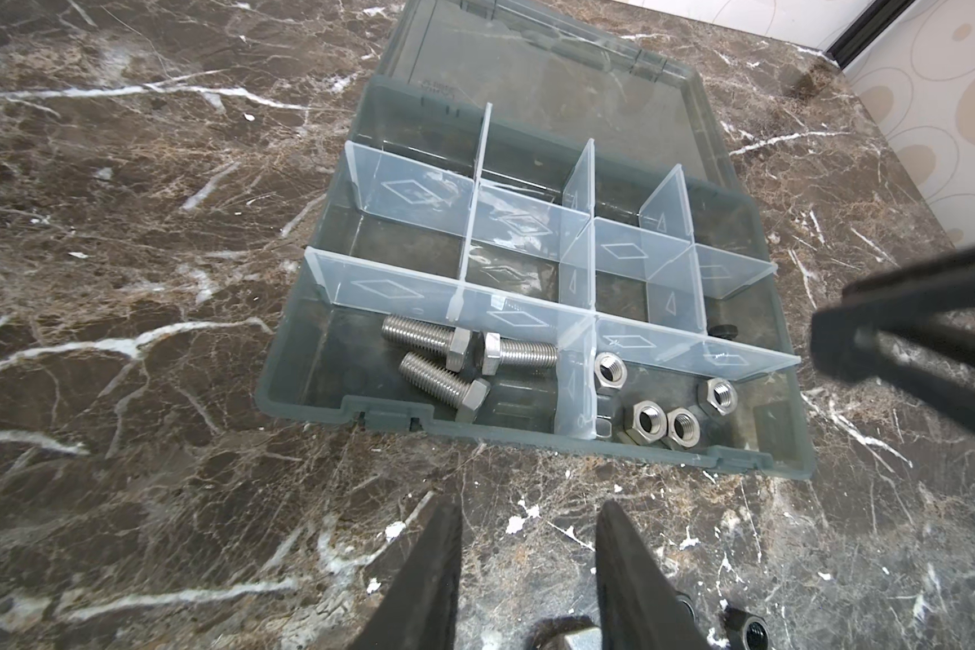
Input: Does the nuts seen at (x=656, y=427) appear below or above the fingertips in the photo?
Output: above
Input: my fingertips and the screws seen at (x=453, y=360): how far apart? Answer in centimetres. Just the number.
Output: 12.8
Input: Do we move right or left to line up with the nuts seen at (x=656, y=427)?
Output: right
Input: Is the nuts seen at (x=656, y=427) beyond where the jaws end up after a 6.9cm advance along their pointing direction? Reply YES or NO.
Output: YES
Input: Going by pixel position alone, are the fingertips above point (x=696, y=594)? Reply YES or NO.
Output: YES
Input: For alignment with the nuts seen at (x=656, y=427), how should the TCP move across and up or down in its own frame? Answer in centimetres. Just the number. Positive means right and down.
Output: 8.5, 8.5
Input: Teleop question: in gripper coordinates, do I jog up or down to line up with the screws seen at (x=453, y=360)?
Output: down
